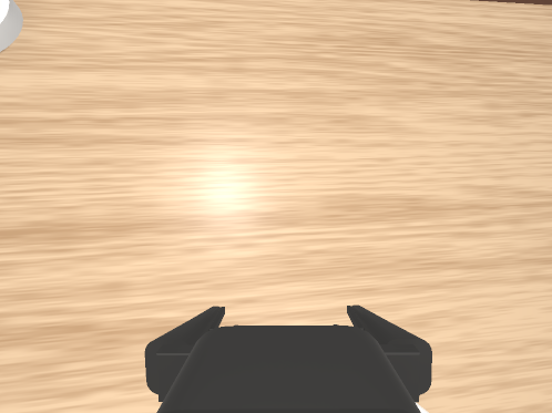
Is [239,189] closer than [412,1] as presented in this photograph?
Yes

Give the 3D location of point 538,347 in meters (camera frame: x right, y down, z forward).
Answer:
(0.223, 0.120, 0.233)

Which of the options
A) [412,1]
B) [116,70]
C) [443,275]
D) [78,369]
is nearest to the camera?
[78,369]

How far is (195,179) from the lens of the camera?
24.4cm

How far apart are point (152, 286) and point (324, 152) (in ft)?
0.629

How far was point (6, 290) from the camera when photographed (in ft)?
0.662

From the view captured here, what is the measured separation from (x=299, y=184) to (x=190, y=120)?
121 millimetres

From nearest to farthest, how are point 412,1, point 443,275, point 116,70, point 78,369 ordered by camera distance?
point 78,369 < point 443,275 < point 116,70 < point 412,1

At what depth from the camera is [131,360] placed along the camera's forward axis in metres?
0.197

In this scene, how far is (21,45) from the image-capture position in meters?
0.265

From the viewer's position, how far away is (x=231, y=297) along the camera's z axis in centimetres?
21.8

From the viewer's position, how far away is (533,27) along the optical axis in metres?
0.359

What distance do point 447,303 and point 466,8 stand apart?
373 millimetres

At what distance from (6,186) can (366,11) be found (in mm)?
411

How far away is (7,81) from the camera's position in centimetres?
25.2

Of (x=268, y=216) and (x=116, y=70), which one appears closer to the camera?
(x=268, y=216)

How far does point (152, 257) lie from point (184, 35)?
0.232m

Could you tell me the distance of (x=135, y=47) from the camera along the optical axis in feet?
0.918

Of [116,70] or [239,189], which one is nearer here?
[239,189]

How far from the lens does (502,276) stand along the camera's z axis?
249 millimetres

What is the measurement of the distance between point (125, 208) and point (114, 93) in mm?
117

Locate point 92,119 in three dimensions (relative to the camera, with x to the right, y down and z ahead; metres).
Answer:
(-0.167, -0.080, 0.251)

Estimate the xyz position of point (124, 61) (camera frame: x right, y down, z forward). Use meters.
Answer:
(-0.150, -0.144, 0.273)
